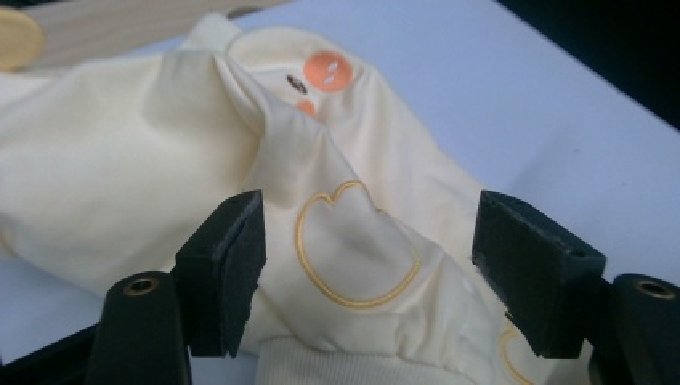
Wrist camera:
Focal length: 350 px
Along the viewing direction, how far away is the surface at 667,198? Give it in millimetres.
283 millimeters.
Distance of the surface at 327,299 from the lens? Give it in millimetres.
146 millimeters.
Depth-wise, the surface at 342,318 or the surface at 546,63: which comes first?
The surface at 342,318.
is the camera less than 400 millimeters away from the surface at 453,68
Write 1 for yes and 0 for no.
1
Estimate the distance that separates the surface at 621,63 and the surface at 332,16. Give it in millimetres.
340 millimeters.
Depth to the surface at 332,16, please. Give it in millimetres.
306 millimeters.
